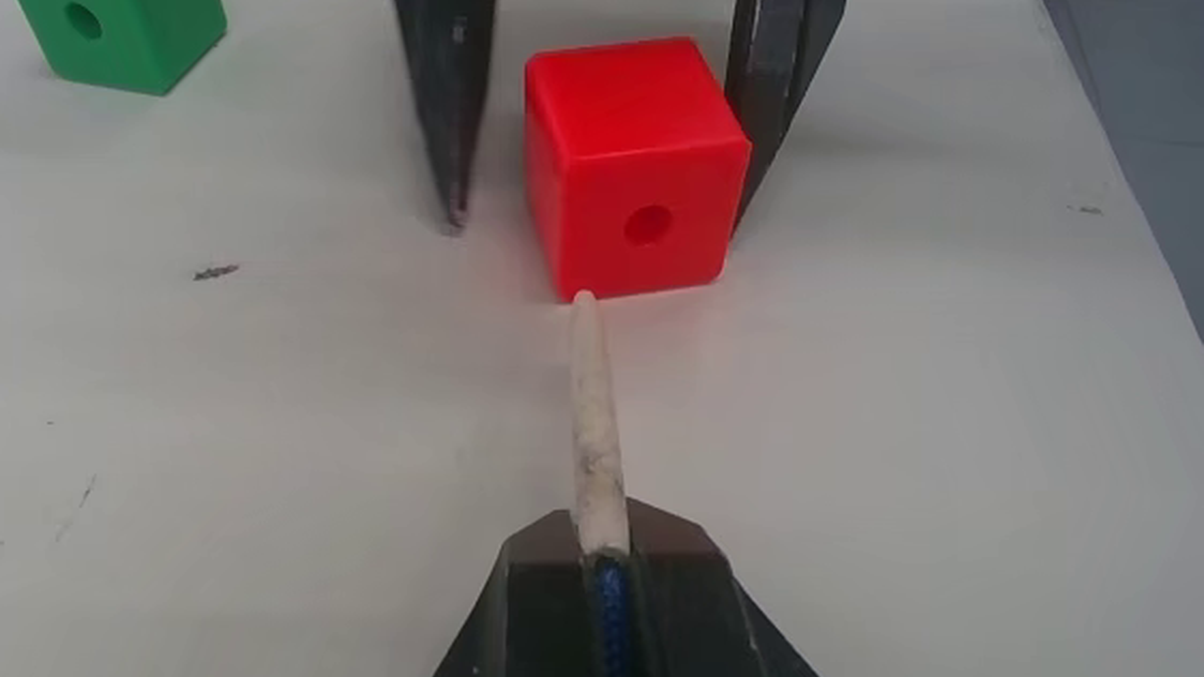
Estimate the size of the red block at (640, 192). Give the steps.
Real span: about 3.9 cm
Edges: (624, 45), (652, 290)
Span in the image = sqrt((652 - 624)^2 + (290 - 45)^2) = 247 px
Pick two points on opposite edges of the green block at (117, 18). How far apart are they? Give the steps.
Real span: about 4.0 cm
Edges: (28, 18), (223, 18)
Span in the image = 223 - 28 = 195 px
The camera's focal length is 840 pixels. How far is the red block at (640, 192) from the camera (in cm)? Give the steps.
Depth = focal length * real span / span in the image = 840 * 3.9 / 247 = 13.3 cm
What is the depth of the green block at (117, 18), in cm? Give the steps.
Depth = focal length * real span / span in the image = 840 * 4.0 / 195 = 17.2 cm
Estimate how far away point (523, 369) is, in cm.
13.5
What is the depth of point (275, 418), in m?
0.130
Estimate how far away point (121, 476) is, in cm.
12.4
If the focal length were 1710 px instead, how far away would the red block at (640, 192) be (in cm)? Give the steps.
Depth = focal length * real span / span in the image = 1710 * 3.9 / 247 = 27.0 cm
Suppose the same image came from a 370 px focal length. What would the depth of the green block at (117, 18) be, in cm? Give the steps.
Depth = focal length * real span / span in the image = 370 * 4.0 / 195 = 7.6 cm
